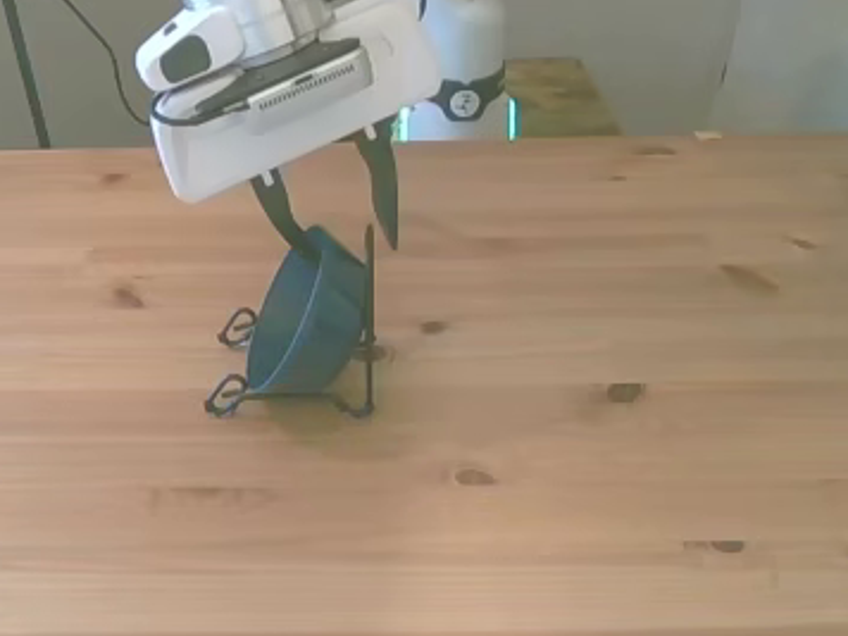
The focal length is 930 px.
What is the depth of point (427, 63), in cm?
63.3
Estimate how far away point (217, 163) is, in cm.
61.9
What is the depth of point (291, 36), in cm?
57.9
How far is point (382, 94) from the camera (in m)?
0.63
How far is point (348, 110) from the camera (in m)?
0.63
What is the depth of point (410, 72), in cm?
63.2
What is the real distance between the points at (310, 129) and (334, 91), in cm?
3.0
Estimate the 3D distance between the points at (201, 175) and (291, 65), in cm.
9.4
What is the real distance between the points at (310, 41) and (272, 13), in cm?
4.5
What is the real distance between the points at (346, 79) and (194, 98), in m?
0.10
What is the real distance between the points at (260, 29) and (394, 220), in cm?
18.0
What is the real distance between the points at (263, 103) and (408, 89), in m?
0.10
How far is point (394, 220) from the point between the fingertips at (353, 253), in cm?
4.0
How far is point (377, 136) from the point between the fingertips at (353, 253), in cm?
9.2
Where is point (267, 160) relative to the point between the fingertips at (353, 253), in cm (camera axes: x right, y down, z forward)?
-6.0, -6.5, -5.9
